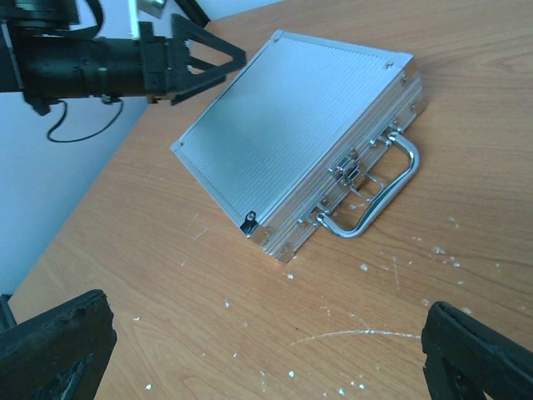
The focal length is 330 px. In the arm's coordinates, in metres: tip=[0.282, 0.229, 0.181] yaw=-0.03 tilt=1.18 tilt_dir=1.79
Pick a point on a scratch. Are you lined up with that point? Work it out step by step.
Scratch: pixel (354, 332)
Spot straight below the gripper: (405, 378)
Offset right in the image ≈ -0.030 m
Offset up in the image ≈ 0.033 m
Image right, in the arm's axes = (cos(yaw), sin(yaw)) = (cos(-0.03), sin(-0.03)) = (1.000, -0.030)
Image up, in the arm's axes = (-sin(yaw), cos(yaw)) = (0.030, 1.000)
Move = offset right × image right + offset up × image up = -0.030 × (1.000, -0.030) + 0.033 × (0.030, 1.000) = (-0.029, 0.034) m
New position = tip + move = (0.282, 0.229) + (-0.029, 0.034) = (0.253, 0.263) m
Length of the move = √((-0.029)² + 0.034²) = 0.045 m
Lined up (within 0.02 m)? 0.045 ≥ 0.02, so no
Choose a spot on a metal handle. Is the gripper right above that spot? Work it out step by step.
Metal handle: pixel (384, 197)
Spot straight below the gripper: (405, 378)
Offset right in the image ≈ 0.016 m (as if seen from straight overhead; perspective puts the point's pixel left of the landing spot)
Offset up in the image ≈ 0.134 m
Image right, in the arm's axes = (cos(yaw), sin(yaw)) = (cos(-0.03), sin(-0.03)) = (1.000, -0.030)
Image up, in the arm's axes = (-sin(yaw), cos(yaw)) = (0.030, 1.000)
Move = offset right × image right + offset up × image up = 0.016 × (1.000, -0.030) + 0.134 × (0.030, 1.000) = (0.020, 0.134) m
New position = tip + move = (0.282, 0.229) + (0.020, 0.134) = (0.302, 0.363) m
Length of the move = √(0.020² + 0.134²) = 0.135 m
Lined up (within 0.02 m)? 0.135 ≥ 0.02, so no
